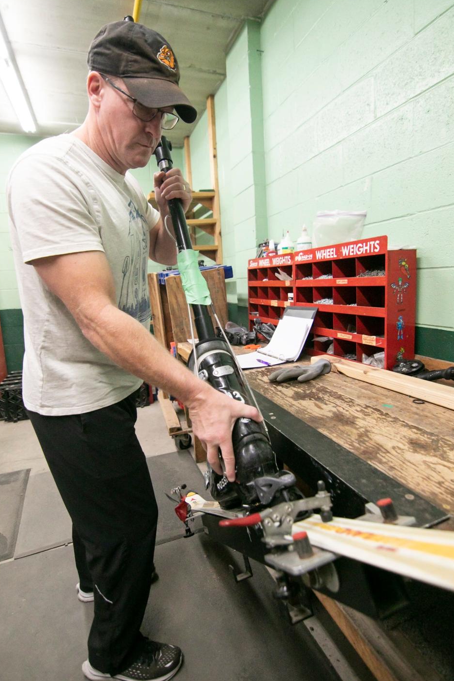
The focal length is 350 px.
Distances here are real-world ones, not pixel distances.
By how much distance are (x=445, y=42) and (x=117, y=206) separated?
50.0 inches

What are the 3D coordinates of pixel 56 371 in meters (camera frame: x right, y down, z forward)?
(-0.39, 0.07, 0.79)

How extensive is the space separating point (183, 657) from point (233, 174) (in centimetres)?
295

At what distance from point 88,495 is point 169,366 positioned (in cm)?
43

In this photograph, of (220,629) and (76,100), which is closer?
(220,629)

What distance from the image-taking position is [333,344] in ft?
5.05

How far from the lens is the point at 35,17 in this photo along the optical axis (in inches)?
89.0

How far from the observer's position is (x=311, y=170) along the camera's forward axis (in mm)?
1992

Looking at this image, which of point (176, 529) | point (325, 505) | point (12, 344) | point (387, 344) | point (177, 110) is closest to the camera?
point (325, 505)

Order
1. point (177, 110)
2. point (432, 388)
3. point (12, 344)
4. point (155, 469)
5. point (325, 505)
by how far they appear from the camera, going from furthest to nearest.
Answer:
point (12, 344)
point (155, 469)
point (432, 388)
point (177, 110)
point (325, 505)

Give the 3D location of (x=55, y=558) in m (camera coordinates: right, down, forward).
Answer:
(-0.76, 0.97, 1.53)

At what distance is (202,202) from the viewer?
3528 millimetres

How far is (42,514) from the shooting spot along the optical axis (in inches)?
72.0

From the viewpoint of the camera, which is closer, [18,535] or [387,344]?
[387,344]

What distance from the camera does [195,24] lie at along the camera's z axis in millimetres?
2411

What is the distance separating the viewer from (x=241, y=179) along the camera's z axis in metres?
2.71

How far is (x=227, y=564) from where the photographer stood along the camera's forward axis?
1.42m

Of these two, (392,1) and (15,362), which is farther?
(15,362)

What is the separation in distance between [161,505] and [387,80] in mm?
2216

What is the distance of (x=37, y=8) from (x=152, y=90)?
233cm

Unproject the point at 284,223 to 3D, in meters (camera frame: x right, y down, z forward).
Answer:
(0.39, -0.79, 2.35)

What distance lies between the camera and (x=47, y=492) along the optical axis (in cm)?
204

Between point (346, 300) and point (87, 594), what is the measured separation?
158cm
